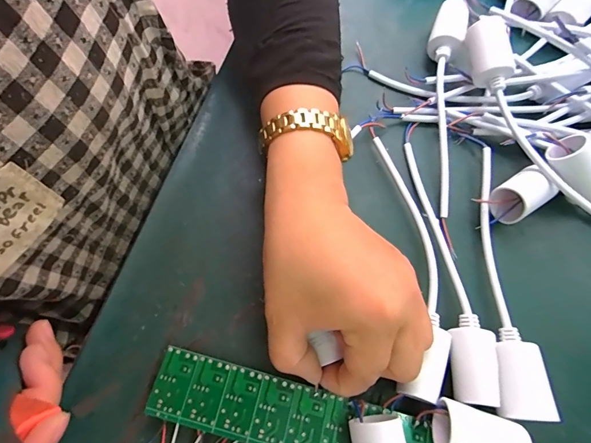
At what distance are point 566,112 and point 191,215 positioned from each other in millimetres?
295

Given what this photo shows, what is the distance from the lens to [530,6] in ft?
1.096

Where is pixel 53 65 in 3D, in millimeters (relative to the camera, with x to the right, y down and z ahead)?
(-96, -62, 143)

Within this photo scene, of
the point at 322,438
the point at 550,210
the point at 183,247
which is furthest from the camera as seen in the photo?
the point at 550,210

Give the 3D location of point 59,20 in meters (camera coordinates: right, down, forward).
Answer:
(-0.092, -0.078, 0.141)

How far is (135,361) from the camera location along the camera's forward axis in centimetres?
22.6

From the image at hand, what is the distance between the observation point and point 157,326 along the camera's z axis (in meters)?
0.233

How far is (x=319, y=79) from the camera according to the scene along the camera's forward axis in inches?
9.15

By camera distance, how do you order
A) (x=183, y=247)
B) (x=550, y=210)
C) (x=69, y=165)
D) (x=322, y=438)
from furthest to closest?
(x=550, y=210) > (x=183, y=247) > (x=322, y=438) > (x=69, y=165)

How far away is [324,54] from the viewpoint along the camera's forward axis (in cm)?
23.5

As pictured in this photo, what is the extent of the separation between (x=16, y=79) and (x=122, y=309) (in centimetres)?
14.8

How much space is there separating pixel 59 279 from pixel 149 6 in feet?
0.536

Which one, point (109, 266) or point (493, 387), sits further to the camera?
point (109, 266)

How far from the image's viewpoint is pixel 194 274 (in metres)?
0.247

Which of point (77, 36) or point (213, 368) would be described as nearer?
point (77, 36)

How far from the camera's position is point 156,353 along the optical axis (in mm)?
229

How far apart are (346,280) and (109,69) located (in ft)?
0.482

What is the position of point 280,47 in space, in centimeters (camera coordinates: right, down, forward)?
(-1.0, -10.8, 23.4)

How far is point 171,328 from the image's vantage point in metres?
0.234

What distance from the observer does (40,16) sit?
0.445 feet

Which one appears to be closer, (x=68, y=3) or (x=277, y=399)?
(x=68, y=3)

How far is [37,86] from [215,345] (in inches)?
6.62
